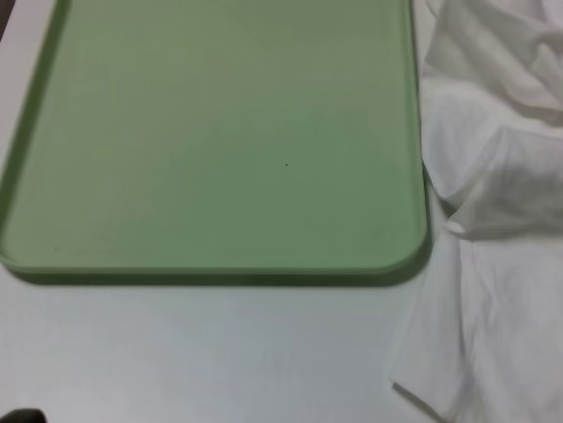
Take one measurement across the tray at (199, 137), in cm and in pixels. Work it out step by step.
Real span: about 26.5 cm
Opposite edges: (13, 138), (418, 138)
Span in the image = 418 - 13 = 405 px
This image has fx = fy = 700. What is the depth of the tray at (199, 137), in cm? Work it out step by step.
Distance = focal length * real span / span in the image = 700 * 26.5 / 405 = 45.8 cm
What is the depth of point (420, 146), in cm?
45.4
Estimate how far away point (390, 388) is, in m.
0.372
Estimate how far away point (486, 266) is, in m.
0.408
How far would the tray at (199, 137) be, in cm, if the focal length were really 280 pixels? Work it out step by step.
Distance = focal length * real span / span in the image = 280 * 26.5 / 405 = 18.3 cm
